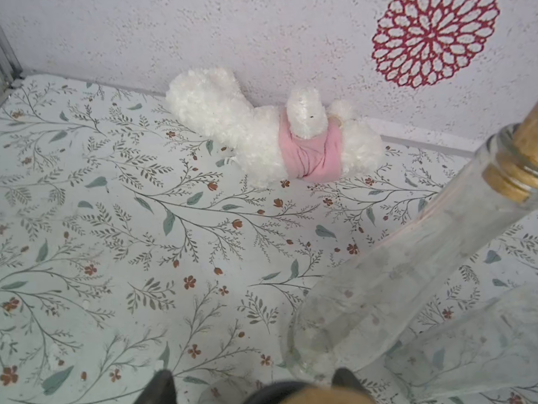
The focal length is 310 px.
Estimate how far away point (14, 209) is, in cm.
43.1
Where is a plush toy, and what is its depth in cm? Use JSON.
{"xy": [267, 136], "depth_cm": 42.6}
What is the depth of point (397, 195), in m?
0.510
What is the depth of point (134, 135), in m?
0.523
